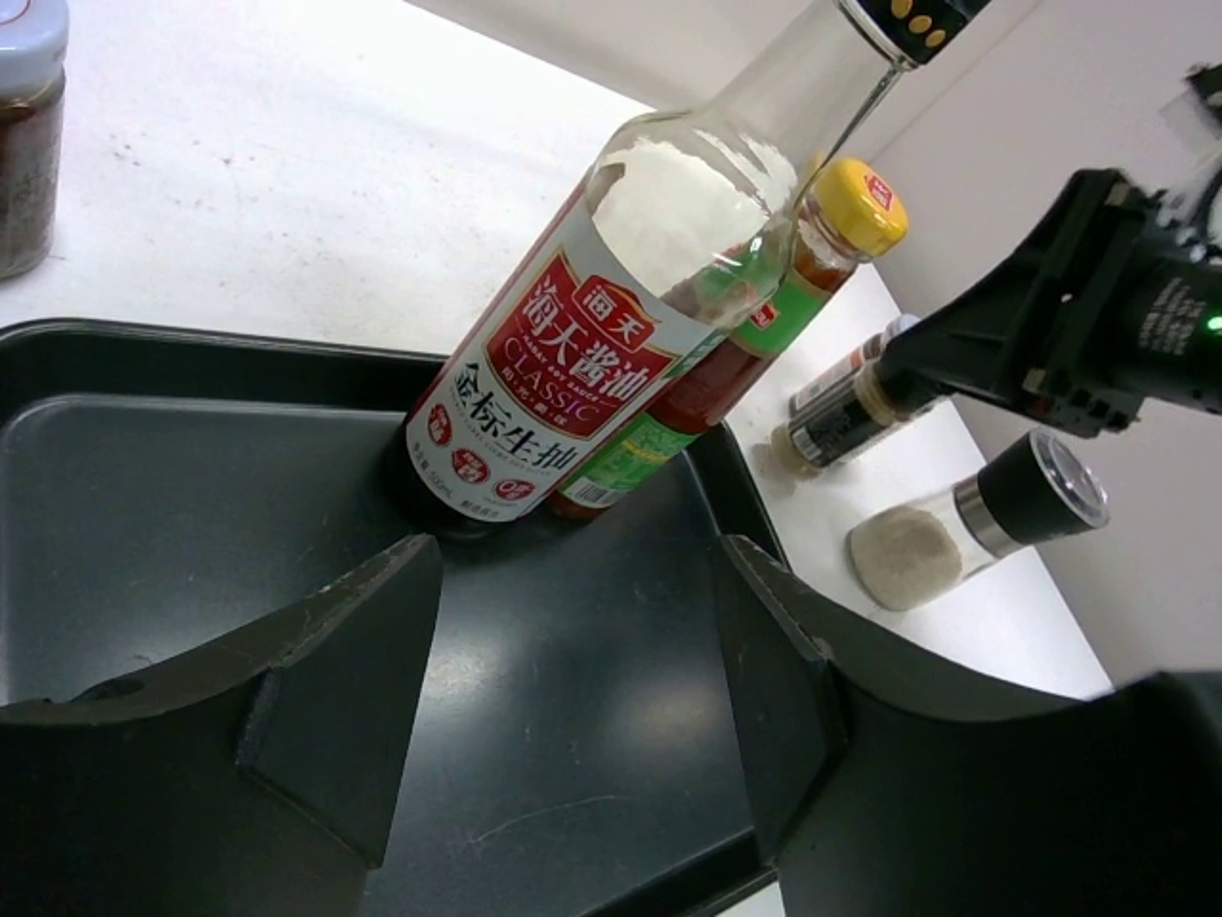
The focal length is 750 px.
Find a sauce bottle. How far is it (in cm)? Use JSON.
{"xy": [850, 214], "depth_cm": 23.1}
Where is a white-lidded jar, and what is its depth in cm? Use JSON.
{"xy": [41, 67], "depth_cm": 20.4}
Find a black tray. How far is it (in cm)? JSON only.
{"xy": [193, 486], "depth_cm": 25.8}
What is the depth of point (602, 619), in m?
0.33
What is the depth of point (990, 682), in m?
0.07
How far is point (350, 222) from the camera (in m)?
0.37
